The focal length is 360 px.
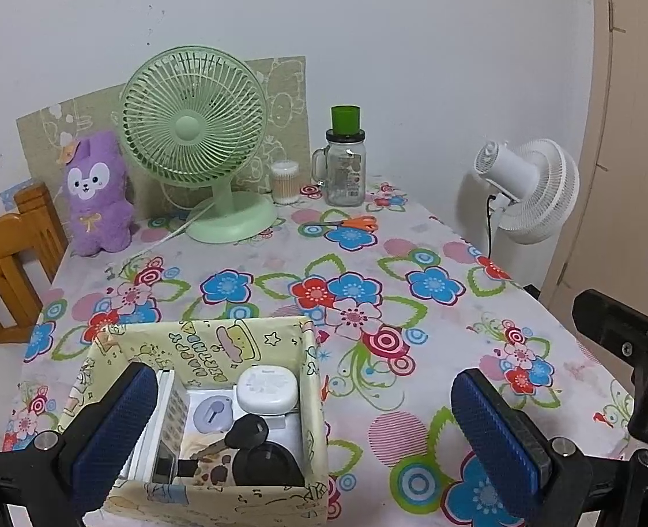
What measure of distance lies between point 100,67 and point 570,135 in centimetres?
140.1

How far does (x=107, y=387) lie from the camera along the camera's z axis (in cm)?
25.7

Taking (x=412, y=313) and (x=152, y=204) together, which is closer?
(x=412, y=313)

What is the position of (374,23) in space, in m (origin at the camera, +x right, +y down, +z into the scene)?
(0.114, -0.504, 0.619)

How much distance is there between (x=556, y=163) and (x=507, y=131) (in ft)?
0.782

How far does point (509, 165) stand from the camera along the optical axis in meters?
0.735

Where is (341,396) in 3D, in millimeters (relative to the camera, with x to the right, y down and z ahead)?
(18, 129, 328)

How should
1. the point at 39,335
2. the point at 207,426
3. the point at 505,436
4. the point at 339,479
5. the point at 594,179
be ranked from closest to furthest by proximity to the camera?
the point at 505,436 < the point at 339,479 < the point at 207,426 < the point at 39,335 < the point at 594,179

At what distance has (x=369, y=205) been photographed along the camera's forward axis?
0.673m

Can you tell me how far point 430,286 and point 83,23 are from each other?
0.739 metres

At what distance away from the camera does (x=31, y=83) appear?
42.8 cm

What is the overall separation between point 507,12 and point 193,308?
101.9 centimetres

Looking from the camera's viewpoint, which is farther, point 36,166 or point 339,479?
point 36,166

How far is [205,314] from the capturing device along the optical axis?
0.432 m

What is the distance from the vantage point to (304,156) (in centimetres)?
73.7

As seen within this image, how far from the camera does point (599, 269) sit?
104.8 cm

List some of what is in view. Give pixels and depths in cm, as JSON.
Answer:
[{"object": "white rounded case", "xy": [268, 387], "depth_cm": 28.0}, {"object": "white standing fan", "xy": [529, 184], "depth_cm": 75.4}, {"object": "purple plush toy", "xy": [97, 196], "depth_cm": 51.7}, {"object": "green desk fan", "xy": [198, 138], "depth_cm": 43.5}, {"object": "button grid", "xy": [174, 410], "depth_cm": 27.7}, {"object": "cotton-swab tub", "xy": [285, 182], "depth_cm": 67.0}]

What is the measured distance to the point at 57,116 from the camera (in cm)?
48.8
